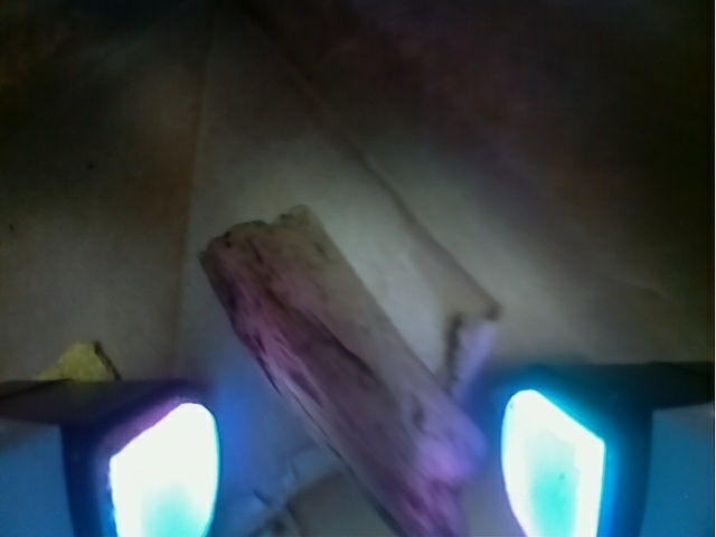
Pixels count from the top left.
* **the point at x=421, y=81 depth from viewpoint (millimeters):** 72
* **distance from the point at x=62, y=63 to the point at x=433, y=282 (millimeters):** 88
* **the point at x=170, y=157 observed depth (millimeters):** 71
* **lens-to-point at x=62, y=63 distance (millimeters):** 69
